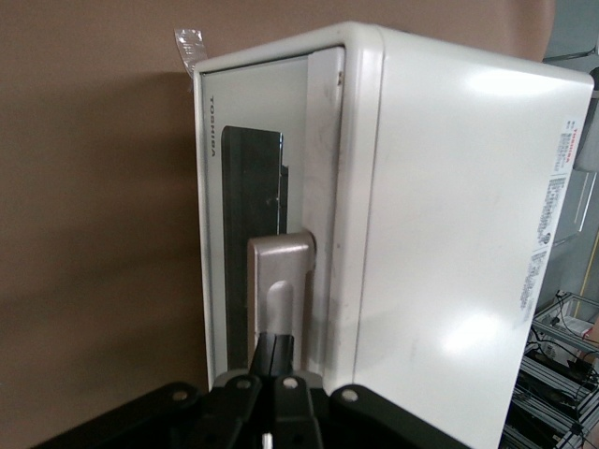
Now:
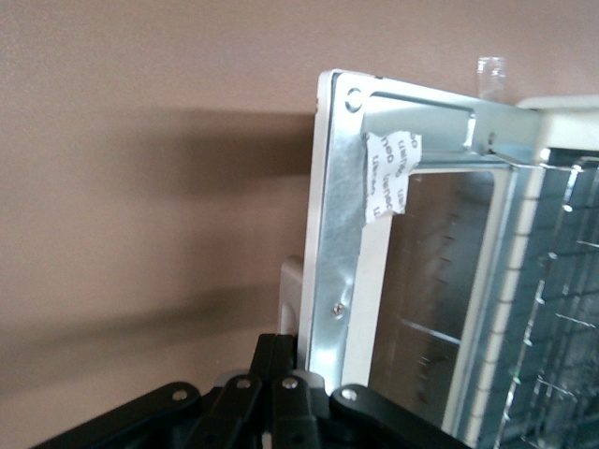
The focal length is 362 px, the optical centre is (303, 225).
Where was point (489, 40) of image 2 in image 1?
[184, 15]
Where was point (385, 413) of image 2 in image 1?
on the gripper
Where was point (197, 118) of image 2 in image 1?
out of view
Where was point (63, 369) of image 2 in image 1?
out of view
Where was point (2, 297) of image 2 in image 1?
out of view
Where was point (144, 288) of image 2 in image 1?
out of view
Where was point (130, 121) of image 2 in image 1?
out of view
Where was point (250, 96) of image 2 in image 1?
out of view
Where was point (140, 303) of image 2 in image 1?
out of view
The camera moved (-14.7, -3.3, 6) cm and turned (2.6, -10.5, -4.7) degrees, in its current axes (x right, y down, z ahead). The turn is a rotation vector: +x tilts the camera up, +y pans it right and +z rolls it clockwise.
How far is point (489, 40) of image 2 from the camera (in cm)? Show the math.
In image 1: (184, 15)
Lens distortion: small
With the camera's turn undone = (184, 15) rotated by (-2.6, 10.5, 4.7) degrees = (272, 38)
Parallax in x = 272 - 489 = -217 px
Pixels from centre = 272 - 303 = -31 px
Depth = (focal length * move right - pixels from centre * move ahead) / parallax = (362 * (-14.7) - (-31) * 6) / (-217) = (-5321.4 - (-186)) / (-217) = -5135.4 / (-217) = 23.7 cm
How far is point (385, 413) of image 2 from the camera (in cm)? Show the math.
In image 1: it moves with the camera, so can't triangulate
Estimated depth: about 9.3 cm
